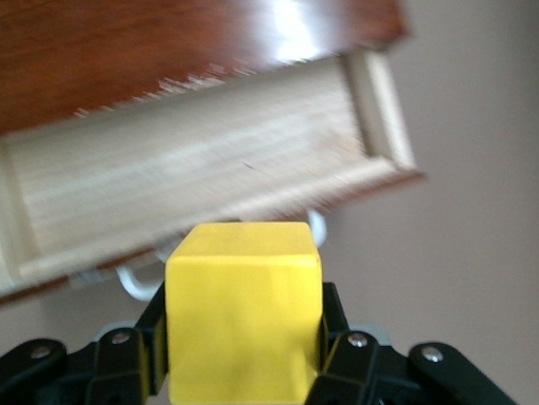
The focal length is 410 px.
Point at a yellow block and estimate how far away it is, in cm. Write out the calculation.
Pixel: (244, 281)
Opposite edges: (166, 313), (321, 313)
Apparent size = 321 - 166 = 155 px
True size ≈ 4.8 cm
Distance from the camera = focal length * true size / apparent size = 410 * 4.8 / 155 = 12.7 cm
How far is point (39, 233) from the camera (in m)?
0.34
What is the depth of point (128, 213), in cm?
35.1
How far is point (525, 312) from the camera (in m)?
0.53
